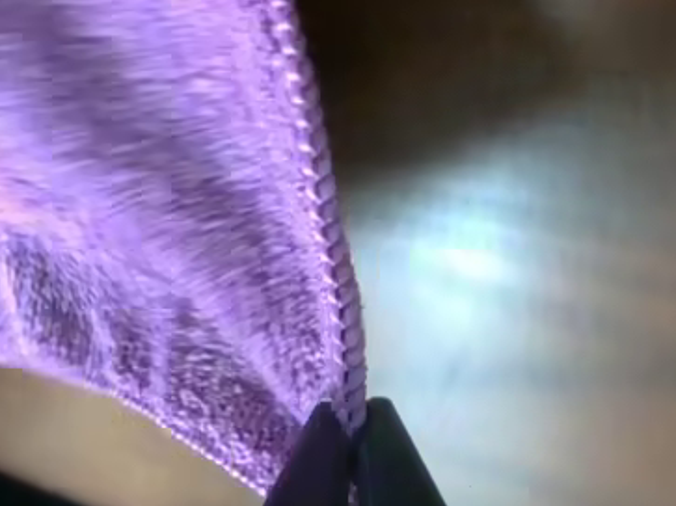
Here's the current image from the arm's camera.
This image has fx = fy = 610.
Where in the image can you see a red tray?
no red tray visible

